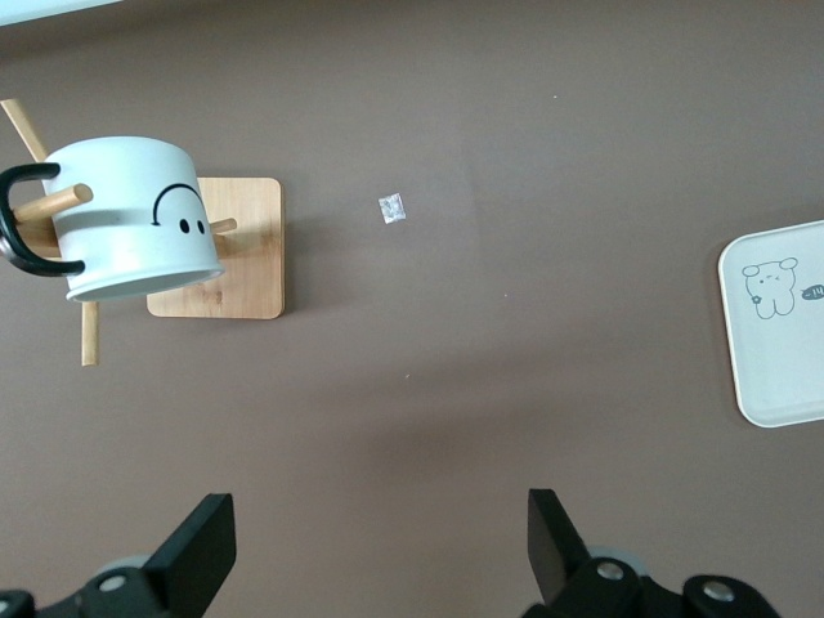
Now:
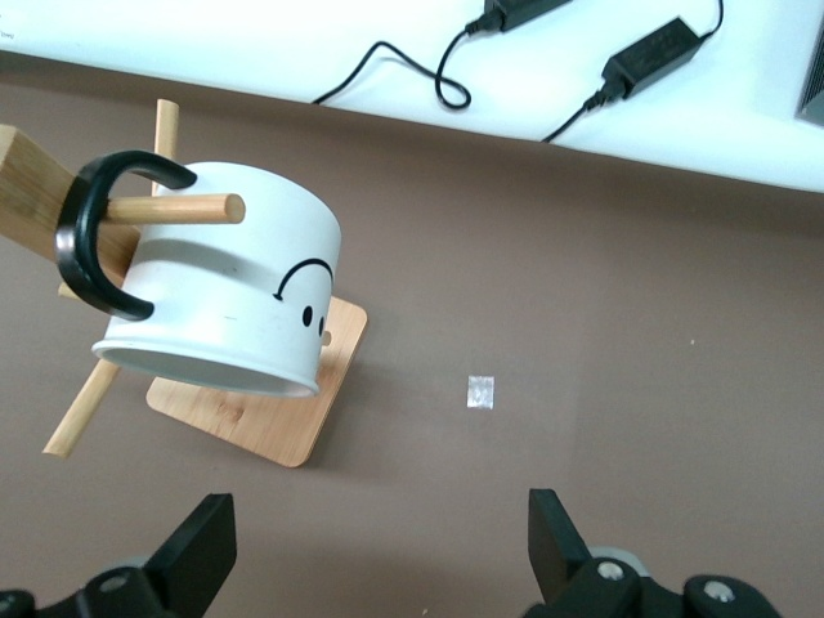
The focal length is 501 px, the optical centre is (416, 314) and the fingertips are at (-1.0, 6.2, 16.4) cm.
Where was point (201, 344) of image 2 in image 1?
[127, 272]
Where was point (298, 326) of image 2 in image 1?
[180, 236]
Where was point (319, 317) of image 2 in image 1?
[196, 222]
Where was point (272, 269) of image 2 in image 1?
[142, 207]
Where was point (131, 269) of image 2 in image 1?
[59, 241]
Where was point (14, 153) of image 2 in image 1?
out of view
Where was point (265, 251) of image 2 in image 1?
[131, 198]
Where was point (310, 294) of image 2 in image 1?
[179, 210]
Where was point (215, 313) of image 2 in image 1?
[122, 250]
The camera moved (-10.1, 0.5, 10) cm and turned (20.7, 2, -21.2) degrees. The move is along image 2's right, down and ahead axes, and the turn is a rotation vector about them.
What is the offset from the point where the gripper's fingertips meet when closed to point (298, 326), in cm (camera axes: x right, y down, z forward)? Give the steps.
Same point in image 1: (180, 236)
Lens distortion: small
With the camera's turn undone = (180, 236) rotated by (-20.7, -2, 21.2) degrees = (175, 331)
Disparity in x = 175 − 298 = -123 px
Pixels from centre = 175 − 416 = -241 px
Depth = (focal length × move right − pixels from centre × move ahead) ÷ disparity = (501 × (-10.1) − (-241) × 10) ÷ (-123) = (-5060.1 − (-2410)) ÷ (-123) = -2650.1 ÷ (-123) = 21.5 cm
Right of the camera = (x − centre x) × depth ÷ focal length = (298 − 416) × 21.5 ÷ 501 = -5.1 cm
Down from the camera = (y − centre y) × depth ÷ focal length = (326 − 314) × 21.5 ÷ 501 = 0.5 cm
From the fingertips = (right, down, depth) − fingertips = (-5.1, 0.5, 21.5) − (-1.0, 6.2, 16.4) = (-4.1, -5.7, 5.1) cm
Is that point where the fingertips would close? no
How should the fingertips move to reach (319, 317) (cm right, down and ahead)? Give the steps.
Same point in image 1: (196, 222)
Lens distortion: small
With the camera's turn undone = (196, 222) rotated by (-20.7, -2, 21.2) degrees = (196, 325)
Disparity in x = 196 − 319 = -123 px
Pixels from centre = 196 − 416 = -220 px
Depth = (focal length × move right − pixels from centre × move ahead) ÷ disparity = (501 × (-10.1) − (-220) × 10) ÷ (-123) = (-5060.1 − (-2200)) ÷ (-123) = -2860.1 ÷ (-123) = 23.3 cm
Right of the camera = (x − centre x) × depth ÷ focal length = (319 − 416) × 23.3 ÷ 501 = -4.5 cm
Down from the camera = (y − centre y) × depth ÷ focal length = (317 − 314) × 23.3 ÷ 501 = 0.1 cm
From the fingertips = (right, down, depth) − fingertips = (-4.5, 0.1, 23.3) − (-1.0, 6.2, 16.4) = (-3.5, -6.1, 6.9) cm
Is that point where the fingertips would close? no
